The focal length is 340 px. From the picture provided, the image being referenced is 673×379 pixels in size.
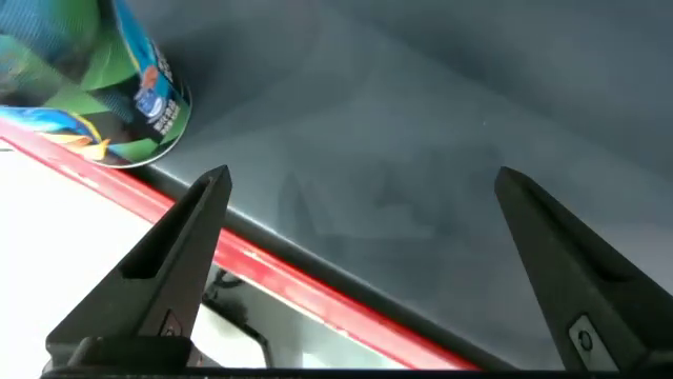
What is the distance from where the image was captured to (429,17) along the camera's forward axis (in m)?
0.204

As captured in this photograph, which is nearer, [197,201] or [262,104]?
[197,201]

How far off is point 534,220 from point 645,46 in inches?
7.89

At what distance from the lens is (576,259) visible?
0.080 metres

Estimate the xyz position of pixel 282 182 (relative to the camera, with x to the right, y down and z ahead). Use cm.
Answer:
(-2.8, -0.4, 17.6)

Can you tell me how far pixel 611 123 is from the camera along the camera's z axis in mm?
198

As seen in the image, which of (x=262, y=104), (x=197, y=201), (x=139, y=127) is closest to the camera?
(x=197, y=201)

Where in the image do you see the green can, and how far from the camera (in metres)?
(95, 95), 0.120 metres

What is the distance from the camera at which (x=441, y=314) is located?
16.9cm

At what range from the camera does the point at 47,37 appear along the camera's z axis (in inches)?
3.69

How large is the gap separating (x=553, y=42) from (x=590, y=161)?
0.076 m

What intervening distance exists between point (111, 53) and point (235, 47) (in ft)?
0.268

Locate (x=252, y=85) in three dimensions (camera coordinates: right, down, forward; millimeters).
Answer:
(-46, -57, 186)

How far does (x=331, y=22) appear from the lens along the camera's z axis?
0.650 ft

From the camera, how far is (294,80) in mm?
189

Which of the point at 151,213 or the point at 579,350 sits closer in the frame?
the point at 579,350

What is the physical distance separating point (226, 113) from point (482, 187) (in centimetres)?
14.3

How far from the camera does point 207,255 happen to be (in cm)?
10.1
